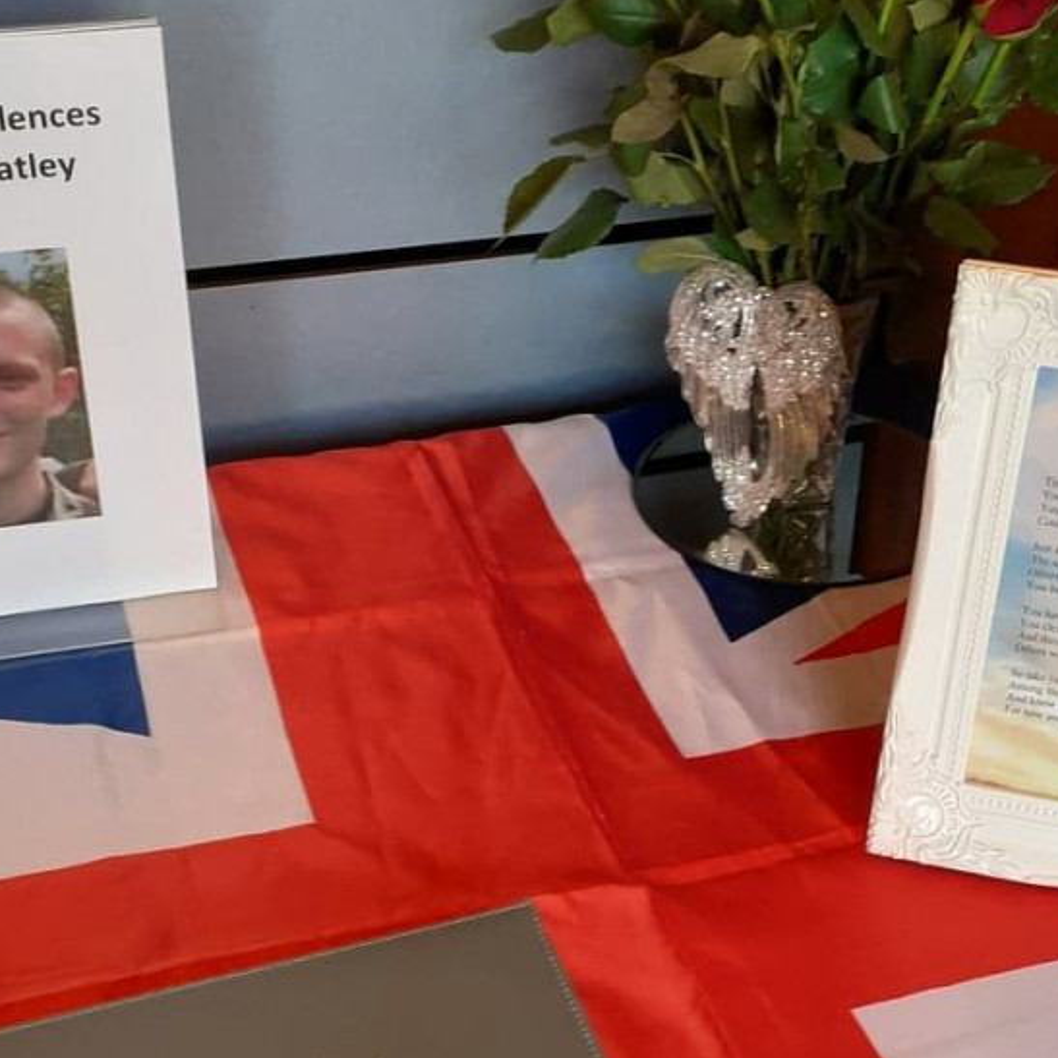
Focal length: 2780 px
[request] Report the longest visible dimension of the crystal glass vase at pixel (768, 411).
[reply] Approximately 0.5 feet
[request] how far is the crystal glass vase at pixel (768, 411) from the bouquet of red roses at pixel (801, 26) in real life
[reply] Approximately 0.6 feet
[request] Range to the crystal glass vase at pixel (768, 411)?
[reply] Approximately 4.4 feet
